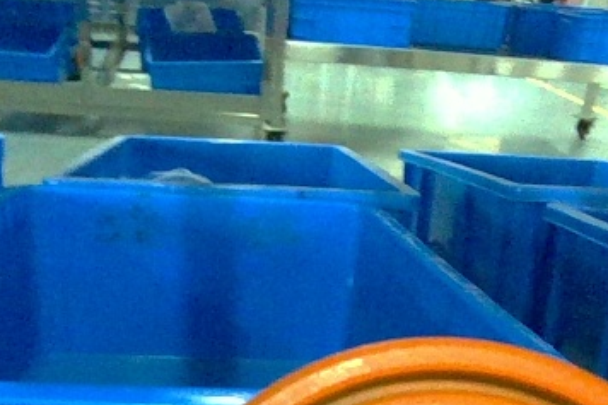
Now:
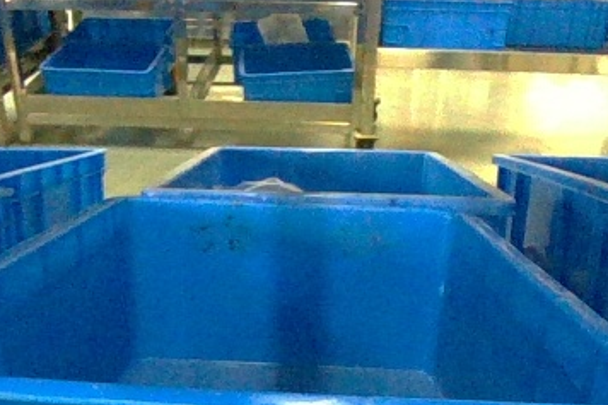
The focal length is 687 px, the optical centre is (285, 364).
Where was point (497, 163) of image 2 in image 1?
[403, 158]
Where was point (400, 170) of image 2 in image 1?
[309, 163]
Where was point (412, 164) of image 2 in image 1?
[321, 158]
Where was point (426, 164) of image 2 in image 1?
[334, 158]
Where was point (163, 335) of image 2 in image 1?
[68, 330]
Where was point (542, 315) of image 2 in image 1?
[447, 307]
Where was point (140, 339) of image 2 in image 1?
[45, 334]
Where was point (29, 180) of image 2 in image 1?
out of view
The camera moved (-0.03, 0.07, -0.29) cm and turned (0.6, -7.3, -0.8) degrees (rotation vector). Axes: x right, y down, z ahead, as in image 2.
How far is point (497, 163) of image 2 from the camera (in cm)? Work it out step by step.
Match in image 1: (403, 158)
Lens distortion: small
Without the rotation = (403, 158) rotated by (-0.6, 7.3, 0.8) degrees = (498, 162)
Shift in x = 498 - 497 = 1 px, too small to triangulate
Estimated depth ≈ 102.0 cm
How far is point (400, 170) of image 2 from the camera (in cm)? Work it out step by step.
Match in image 1: (309, 163)
Lens distortion: small
Without the rotation = (309, 163) rotated by (-0.6, 7.3, 0.8) degrees = (400, 169)
Shift in y = 169 - 170 = -1 px, too small to triangulate
Estimated depth ≈ 105.4 cm
